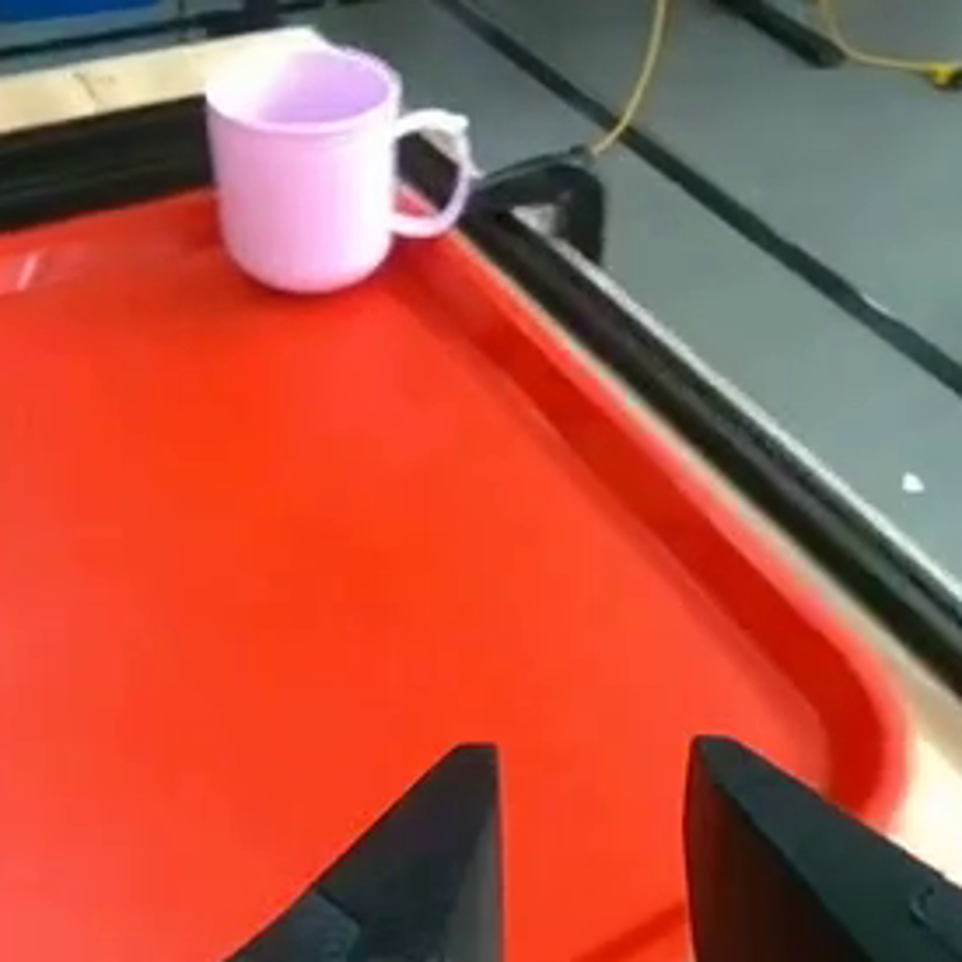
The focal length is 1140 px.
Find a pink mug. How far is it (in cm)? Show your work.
Position in the image: (306, 127)
Opposite edges: (218, 184), (466, 146)
Apparent span = sqrt((466 - 218)**2 + (184 - 146)**2) = 251 px
Real span ~ 11.8 cm
Depth = focal length * real span / apparent span = 1140 * 11.8 / 251 = 53.6 cm
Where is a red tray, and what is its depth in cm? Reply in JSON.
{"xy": [152, 540], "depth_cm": 44.1}
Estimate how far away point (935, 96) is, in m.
2.736
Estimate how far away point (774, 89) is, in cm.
270.3
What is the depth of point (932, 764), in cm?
39.3
